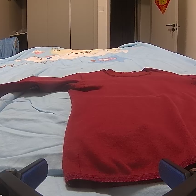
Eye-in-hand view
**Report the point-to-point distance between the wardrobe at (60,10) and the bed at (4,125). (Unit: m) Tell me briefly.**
Somewhere around 3.05 metres.

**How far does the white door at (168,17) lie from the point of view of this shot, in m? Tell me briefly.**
Close to 2.34 metres.

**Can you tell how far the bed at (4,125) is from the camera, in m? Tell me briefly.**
Estimated at 0.30 metres.

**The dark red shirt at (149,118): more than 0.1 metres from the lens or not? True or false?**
true

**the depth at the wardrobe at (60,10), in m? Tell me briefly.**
2.81 metres.

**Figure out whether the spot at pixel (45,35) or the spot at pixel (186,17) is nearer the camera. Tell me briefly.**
The spot at pixel (186,17) is in front.

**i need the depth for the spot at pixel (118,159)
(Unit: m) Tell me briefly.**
I'd estimate 0.23 metres.

